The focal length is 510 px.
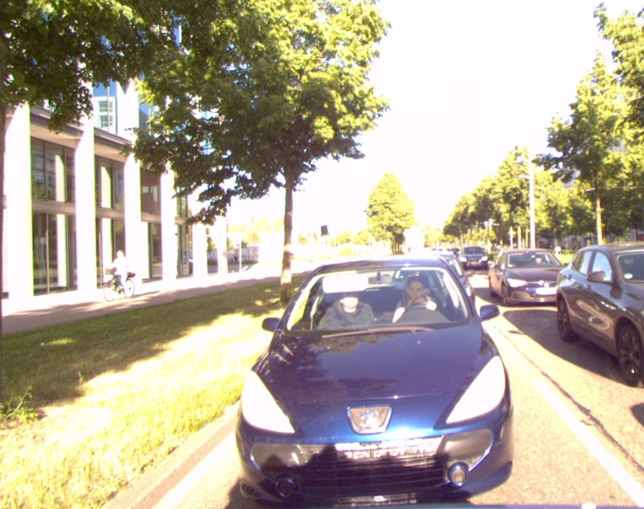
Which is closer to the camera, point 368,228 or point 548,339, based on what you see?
point 548,339

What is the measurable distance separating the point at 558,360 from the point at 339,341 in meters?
4.07

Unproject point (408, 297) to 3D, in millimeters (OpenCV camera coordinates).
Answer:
(864, 409, 4775)

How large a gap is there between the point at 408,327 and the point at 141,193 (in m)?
26.2

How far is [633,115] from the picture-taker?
13.8 meters

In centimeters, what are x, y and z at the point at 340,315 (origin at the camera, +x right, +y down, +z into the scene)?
(22, 56, 471)

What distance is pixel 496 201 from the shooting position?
143 feet

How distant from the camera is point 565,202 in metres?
66.2

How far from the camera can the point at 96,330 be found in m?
12.0

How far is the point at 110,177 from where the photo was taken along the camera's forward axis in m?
32.6

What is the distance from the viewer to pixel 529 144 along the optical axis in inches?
1634

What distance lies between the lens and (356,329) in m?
4.69

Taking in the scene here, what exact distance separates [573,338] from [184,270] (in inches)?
1323

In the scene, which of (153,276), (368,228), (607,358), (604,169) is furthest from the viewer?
(368,228)

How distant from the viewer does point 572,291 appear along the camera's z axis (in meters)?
6.86

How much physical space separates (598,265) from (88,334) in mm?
9704

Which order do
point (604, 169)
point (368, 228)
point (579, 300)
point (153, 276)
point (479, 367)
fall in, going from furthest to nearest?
point (368, 228), point (153, 276), point (604, 169), point (579, 300), point (479, 367)

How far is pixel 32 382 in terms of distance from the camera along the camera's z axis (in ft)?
24.9

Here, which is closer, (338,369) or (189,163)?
(338,369)

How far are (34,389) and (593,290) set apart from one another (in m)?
7.05

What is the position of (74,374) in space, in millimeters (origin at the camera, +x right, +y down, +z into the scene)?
(-3307, 1656, 7886)

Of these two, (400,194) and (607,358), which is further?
(400,194)

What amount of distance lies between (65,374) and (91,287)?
1784cm
